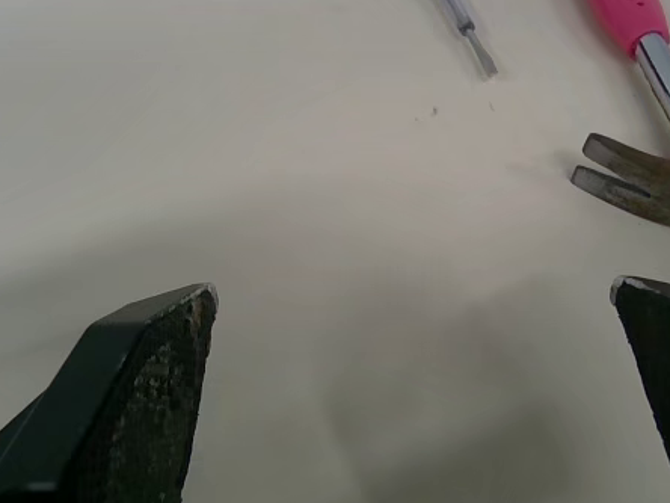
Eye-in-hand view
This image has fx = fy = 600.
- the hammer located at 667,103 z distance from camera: 16.5 cm
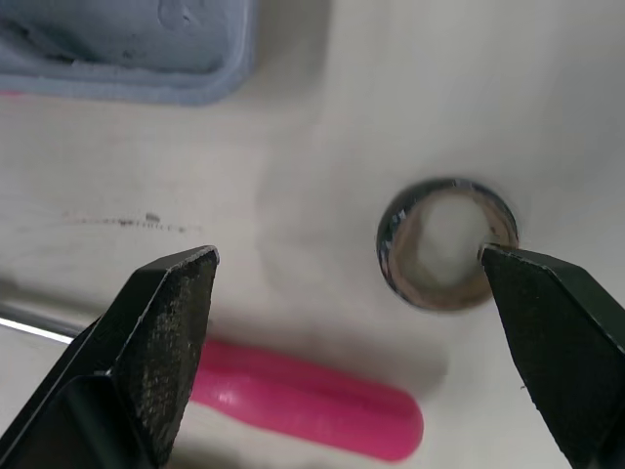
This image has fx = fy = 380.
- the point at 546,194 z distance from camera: 11.1 cm
